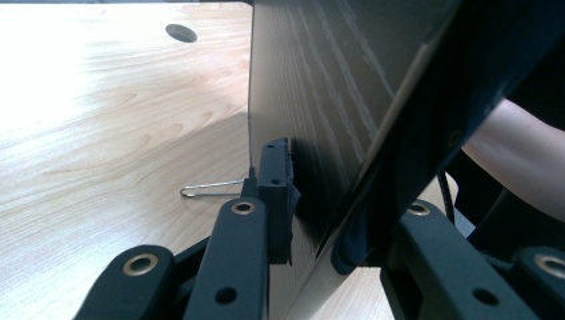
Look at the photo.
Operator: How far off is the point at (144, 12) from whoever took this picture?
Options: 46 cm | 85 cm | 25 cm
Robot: 46 cm
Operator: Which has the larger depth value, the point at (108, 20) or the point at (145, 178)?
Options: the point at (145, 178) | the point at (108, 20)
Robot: the point at (108, 20)
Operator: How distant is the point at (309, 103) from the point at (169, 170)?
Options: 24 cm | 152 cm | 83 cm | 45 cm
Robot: 24 cm
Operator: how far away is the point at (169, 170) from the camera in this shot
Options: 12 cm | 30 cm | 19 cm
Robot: 30 cm
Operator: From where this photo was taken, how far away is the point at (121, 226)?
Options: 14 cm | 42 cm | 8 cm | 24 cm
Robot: 24 cm
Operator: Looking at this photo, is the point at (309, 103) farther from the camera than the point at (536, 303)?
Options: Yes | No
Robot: Yes
